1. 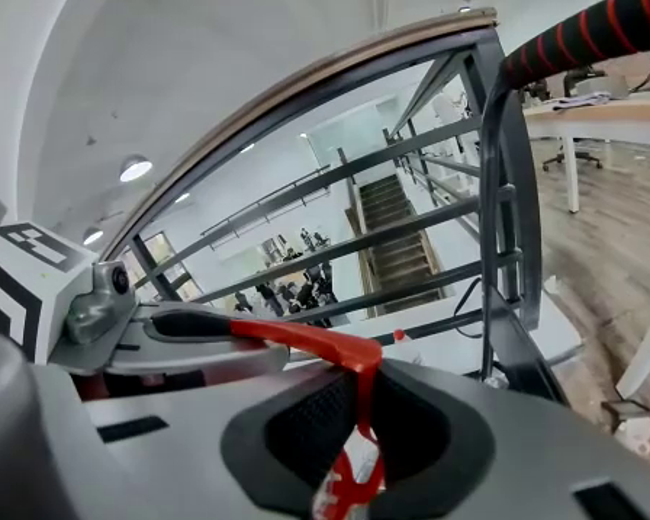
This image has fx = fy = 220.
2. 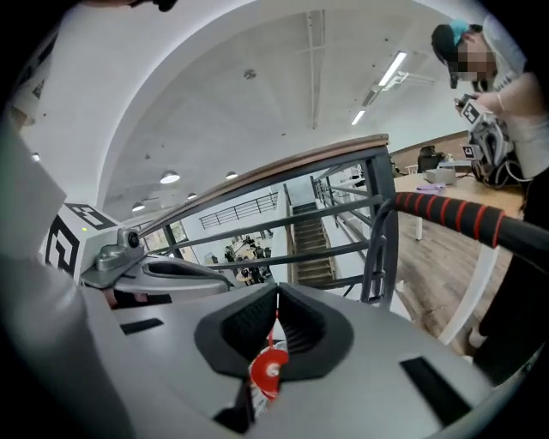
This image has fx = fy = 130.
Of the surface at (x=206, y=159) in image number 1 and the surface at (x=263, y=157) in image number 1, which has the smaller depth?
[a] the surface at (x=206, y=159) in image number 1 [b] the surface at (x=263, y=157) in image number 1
[a] the surface at (x=206, y=159) in image number 1

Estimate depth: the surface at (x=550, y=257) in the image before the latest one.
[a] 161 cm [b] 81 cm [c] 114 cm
[b] 81 cm

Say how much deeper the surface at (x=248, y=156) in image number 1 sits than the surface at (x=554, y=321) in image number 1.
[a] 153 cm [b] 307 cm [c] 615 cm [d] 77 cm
[c] 615 cm

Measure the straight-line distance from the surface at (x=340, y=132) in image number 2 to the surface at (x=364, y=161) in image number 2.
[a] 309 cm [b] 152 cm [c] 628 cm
[c] 628 cm

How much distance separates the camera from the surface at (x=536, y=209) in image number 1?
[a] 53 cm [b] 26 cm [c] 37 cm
[c] 37 cm

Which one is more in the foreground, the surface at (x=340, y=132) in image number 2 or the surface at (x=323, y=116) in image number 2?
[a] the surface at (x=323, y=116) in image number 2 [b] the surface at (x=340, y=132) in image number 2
[a] the surface at (x=323, y=116) in image number 2

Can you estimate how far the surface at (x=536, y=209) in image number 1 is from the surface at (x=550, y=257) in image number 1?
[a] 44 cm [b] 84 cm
[b] 84 cm

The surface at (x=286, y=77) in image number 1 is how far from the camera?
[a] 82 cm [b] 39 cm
[b] 39 cm

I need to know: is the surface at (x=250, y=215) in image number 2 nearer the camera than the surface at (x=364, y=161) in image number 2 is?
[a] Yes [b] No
[b] No

